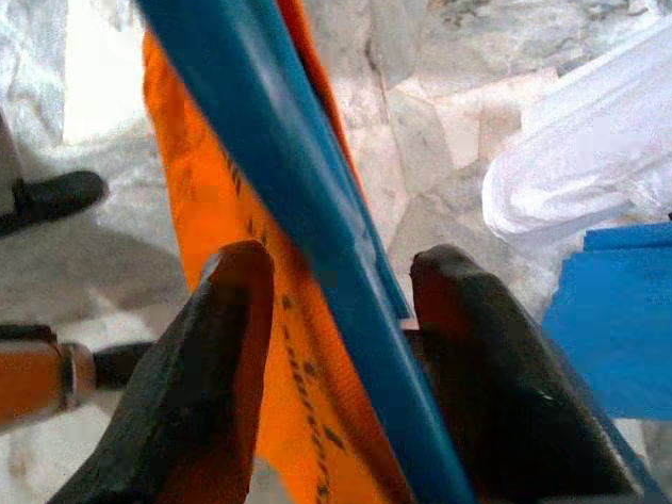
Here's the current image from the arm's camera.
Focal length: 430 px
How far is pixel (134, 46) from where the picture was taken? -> around 788mm
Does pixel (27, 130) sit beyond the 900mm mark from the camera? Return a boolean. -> false
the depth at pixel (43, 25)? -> around 757mm
